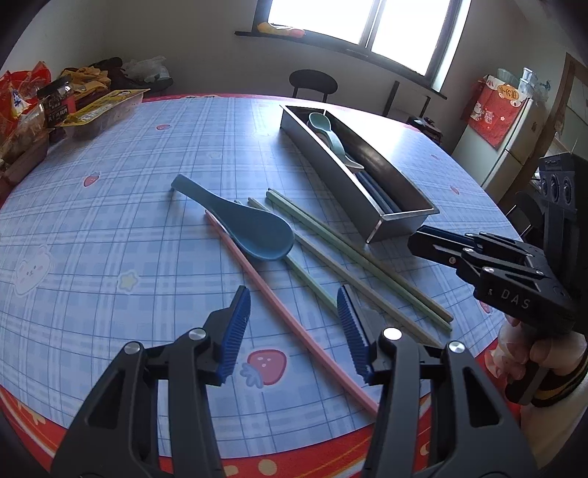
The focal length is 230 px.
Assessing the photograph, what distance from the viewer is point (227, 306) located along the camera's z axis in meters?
0.146

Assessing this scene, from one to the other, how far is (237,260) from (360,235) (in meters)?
0.122

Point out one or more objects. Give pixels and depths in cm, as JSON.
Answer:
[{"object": "blue spoon", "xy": [250, 228], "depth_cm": 17.9}, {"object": "long pink chopstick", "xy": [279, 305], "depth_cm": 15.0}, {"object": "table", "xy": [110, 228], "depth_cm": 16.0}]

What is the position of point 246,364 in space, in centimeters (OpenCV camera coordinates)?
(-3.0, 8.0, 12.2)

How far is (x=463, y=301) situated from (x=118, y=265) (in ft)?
1.093

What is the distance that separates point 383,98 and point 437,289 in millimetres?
1514

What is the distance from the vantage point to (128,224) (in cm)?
16.8

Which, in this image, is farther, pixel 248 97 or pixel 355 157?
pixel 248 97

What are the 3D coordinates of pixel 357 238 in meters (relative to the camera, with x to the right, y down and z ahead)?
(0.062, 0.002, 0.217)

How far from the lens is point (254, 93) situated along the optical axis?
1.067 m

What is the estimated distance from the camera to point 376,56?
1.089 m

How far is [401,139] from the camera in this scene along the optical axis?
1.627 feet

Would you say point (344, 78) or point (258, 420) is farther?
point (344, 78)

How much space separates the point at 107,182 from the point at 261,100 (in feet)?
1.318

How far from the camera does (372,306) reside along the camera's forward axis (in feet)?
0.550

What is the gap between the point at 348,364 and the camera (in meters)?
0.134

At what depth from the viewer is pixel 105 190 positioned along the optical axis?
0.618 ft

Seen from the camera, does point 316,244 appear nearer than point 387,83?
Yes
